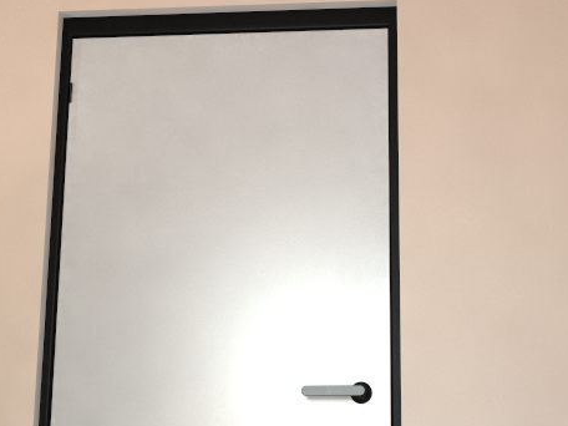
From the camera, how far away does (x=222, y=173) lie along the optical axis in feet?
10.4

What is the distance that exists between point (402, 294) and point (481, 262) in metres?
0.23

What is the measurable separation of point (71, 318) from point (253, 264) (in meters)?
0.53

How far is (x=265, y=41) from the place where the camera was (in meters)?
3.27

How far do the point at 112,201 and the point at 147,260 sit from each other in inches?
8.3

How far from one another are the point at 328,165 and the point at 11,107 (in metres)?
0.94

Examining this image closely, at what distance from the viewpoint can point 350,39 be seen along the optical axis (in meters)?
3.24

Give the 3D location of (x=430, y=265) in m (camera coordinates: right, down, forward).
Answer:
(0.40, 0.14, 2.96)

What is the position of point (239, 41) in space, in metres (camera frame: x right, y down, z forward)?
(-0.13, -0.50, 3.28)

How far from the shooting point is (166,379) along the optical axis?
119 inches

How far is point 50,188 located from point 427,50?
1.15 metres

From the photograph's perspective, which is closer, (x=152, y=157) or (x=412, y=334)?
(x=412, y=334)

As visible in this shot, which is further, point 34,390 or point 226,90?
point 226,90

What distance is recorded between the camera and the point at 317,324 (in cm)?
301

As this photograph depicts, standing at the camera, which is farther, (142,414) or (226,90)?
(226,90)

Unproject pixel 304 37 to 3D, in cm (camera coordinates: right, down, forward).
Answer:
(6, -51, 326)

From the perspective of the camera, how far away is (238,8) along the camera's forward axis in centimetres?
327

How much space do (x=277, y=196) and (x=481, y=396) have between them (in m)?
0.81

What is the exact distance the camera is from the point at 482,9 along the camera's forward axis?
315cm

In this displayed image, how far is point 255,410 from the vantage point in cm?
297

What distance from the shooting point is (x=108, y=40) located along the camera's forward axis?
3338mm
